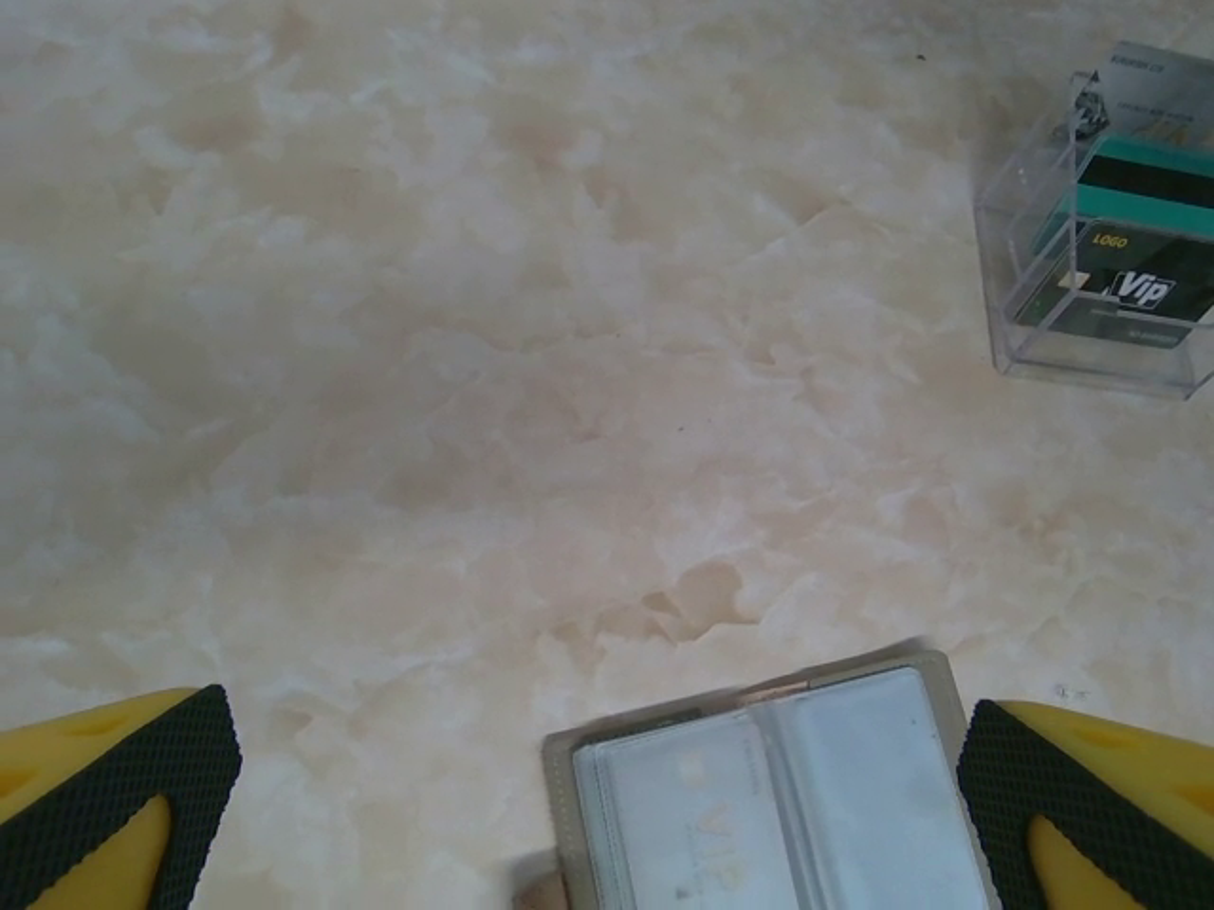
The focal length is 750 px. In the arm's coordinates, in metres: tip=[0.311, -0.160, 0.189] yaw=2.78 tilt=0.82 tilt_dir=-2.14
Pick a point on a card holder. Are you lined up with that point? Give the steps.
Card holder: at (761, 799)
Where the gripper would land if lowered straight down: (484, 725)
Gap right in the image ~ 0.097 m
Gap up in the image ~ -0.023 m
Image right, in the arm's axes = (cos(yaw), sin(yaw)) = (cos(2.78), sin(2.78)) = (-0.935, 0.354)
Image up, in the arm's axes = (-sin(yaw), cos(yaw)) = (-0.354, -0.935)
Move = gap right * image right + gap up * image up = 0.097 * (-0.935, 0.354) + (-0.023) * (-0.354, -0.935) = (-0.083, 0.056) m
Goal = tip + move = (0.311, -0.160) + (-0.083, 0.056) = (0.228, -0.104) m
Length of the move = sqrt((-0.083)**2 + 0.056**2) = 0.100 m
Lined up (within 0.02 m)? 0.100 >= 0.02, so no
